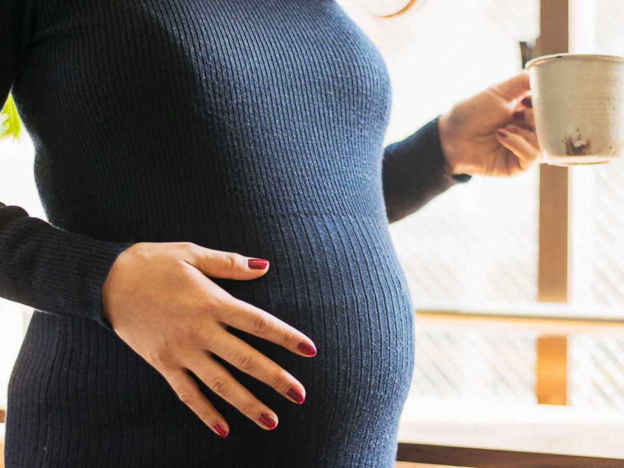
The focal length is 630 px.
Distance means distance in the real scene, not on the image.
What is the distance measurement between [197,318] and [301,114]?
0.71ft

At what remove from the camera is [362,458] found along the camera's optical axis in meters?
0.54

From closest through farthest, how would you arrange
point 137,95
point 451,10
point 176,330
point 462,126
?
point 176,330 → point 137,95 → point 462,126 → point 451,10

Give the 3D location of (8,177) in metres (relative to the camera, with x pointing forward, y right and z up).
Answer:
(1.55, -0.73, 0.14)

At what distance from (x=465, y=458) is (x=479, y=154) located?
0.39 metres

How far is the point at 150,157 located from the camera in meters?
0.52

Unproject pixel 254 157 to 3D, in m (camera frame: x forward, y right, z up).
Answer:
(0.52, -0.05, 0.06)

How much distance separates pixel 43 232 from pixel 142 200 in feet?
0.26

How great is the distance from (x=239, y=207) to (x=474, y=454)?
1.57 ft

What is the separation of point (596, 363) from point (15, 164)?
286 centimetres

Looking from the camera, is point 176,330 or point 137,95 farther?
point 137,95

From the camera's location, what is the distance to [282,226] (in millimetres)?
521

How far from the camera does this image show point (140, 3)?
0.54 meters

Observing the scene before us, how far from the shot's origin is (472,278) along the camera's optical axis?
3499mm

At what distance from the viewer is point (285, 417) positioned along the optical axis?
1.62 ft

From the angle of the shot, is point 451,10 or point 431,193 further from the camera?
point 451,10

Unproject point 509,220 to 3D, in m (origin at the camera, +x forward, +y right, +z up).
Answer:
(3.43, 1.08, 0.08)

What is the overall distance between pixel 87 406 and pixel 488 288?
3.21 metres

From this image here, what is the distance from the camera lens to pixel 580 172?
121cm

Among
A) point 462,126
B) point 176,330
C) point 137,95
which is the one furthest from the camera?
point 462,126

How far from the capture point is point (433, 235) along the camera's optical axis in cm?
350

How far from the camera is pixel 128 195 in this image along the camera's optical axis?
53cm

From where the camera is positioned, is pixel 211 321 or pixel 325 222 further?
pixel 325 222
